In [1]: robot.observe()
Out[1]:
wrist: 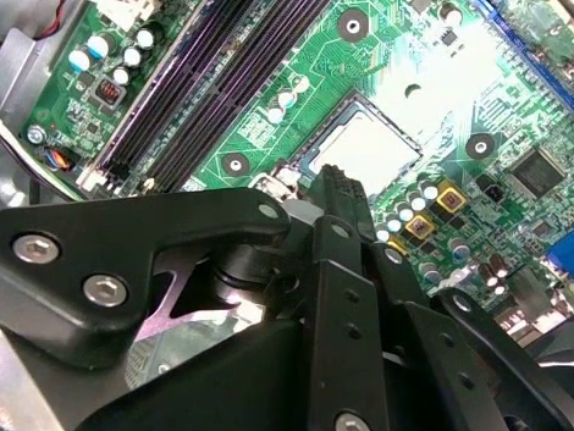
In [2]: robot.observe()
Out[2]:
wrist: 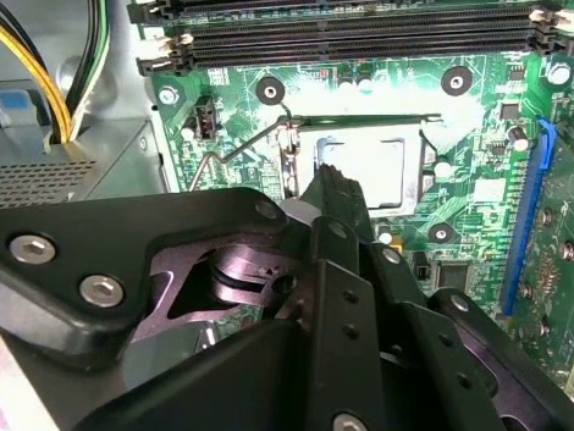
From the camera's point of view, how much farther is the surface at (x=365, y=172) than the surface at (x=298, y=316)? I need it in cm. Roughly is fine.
about 12 centimeters

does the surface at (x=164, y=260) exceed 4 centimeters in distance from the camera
yes

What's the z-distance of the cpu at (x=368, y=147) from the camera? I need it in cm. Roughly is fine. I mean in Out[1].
about 20 centimeters

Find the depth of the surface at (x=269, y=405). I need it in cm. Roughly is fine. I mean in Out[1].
about 7 centimeters

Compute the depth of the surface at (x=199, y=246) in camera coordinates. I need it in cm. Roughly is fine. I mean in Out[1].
about 10 centimeters

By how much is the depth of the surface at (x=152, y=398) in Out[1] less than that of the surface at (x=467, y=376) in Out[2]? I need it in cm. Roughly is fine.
2 centimeters

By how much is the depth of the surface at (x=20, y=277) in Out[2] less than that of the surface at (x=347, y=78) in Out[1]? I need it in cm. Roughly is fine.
13 centimeters

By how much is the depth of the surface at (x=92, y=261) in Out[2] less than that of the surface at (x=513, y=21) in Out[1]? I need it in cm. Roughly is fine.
8 centimeters

